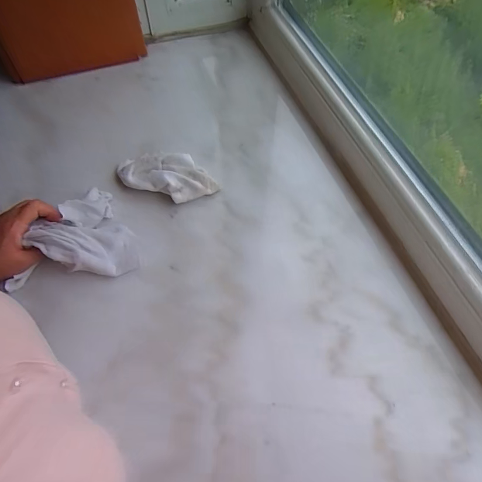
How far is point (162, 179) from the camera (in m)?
0.571
